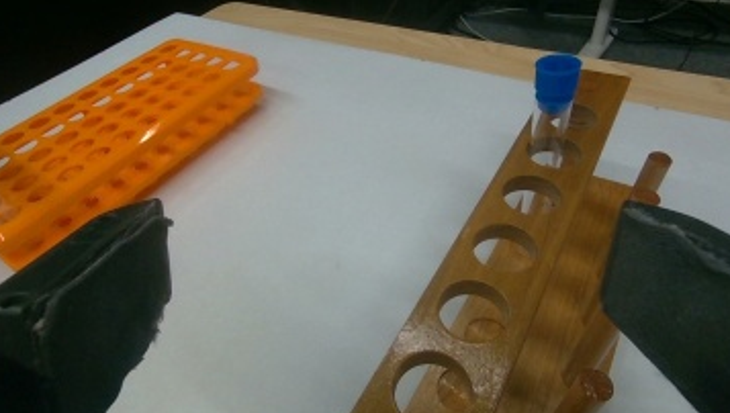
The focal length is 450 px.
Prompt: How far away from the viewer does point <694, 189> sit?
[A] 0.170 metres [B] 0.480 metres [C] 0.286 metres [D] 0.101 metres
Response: [C]

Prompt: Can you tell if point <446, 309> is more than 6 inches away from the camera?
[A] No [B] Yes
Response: [B]

